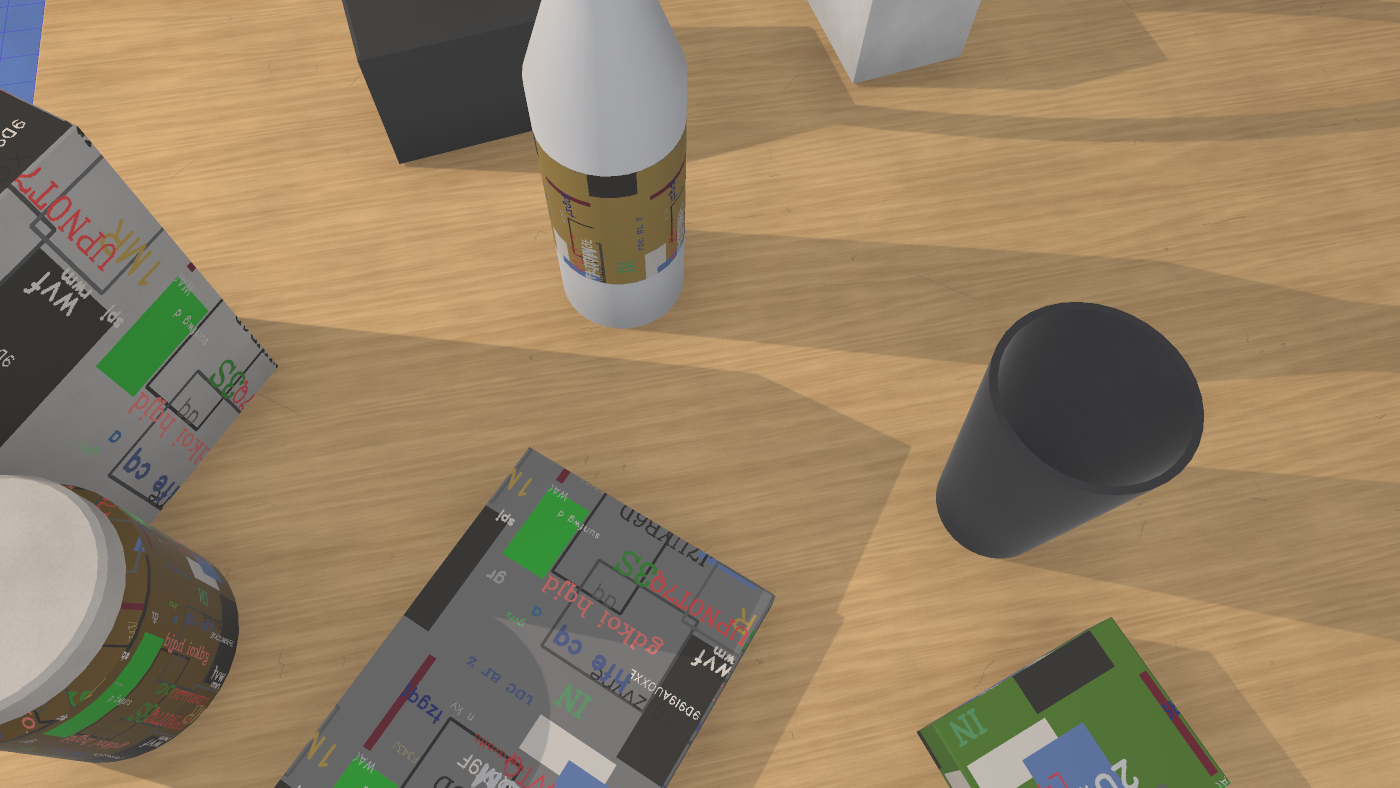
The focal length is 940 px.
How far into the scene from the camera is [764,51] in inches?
20.95

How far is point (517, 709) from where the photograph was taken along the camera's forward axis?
0.359 m

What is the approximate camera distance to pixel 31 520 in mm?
303

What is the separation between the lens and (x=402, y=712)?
358mm

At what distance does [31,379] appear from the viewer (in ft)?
1.039

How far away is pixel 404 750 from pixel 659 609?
0.357 feet

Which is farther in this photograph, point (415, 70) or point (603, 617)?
point (415, 70)

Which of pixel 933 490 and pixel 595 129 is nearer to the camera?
pixel 595 129

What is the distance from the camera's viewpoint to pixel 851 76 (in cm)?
52.0

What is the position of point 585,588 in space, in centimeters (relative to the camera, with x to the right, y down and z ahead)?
(-4.6, 7.9, 38.0)

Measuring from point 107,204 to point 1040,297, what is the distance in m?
0.398

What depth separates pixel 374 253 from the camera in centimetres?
46.8

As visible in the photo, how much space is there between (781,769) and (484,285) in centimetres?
26.1

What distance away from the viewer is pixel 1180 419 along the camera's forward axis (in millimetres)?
322

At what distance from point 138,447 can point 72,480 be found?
2.9 centimetres

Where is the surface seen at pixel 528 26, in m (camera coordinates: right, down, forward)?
(-0.080, -0.172, 0.440)
